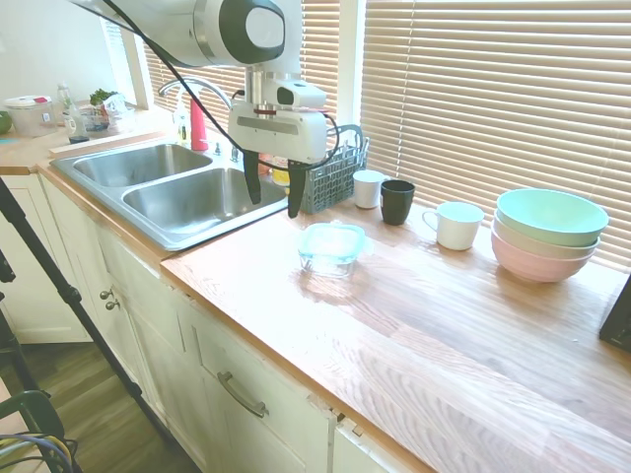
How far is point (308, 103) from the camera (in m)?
0.547
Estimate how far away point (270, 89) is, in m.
0.557
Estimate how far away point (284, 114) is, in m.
0.567
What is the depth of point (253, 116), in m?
0.628
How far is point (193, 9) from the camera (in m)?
0.475
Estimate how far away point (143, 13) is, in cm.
48.2
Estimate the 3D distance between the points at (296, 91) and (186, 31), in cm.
15.7
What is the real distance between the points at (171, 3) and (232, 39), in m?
0.113
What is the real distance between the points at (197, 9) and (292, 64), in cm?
14.7
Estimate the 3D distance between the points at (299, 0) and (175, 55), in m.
0.190
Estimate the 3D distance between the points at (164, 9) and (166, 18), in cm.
1.1
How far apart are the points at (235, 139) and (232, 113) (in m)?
0.043
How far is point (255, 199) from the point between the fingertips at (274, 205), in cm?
4.1
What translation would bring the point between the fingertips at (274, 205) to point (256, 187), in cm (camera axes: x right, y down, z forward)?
-3.3, -3.3, 1.0
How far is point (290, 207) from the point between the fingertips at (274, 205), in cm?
5.2
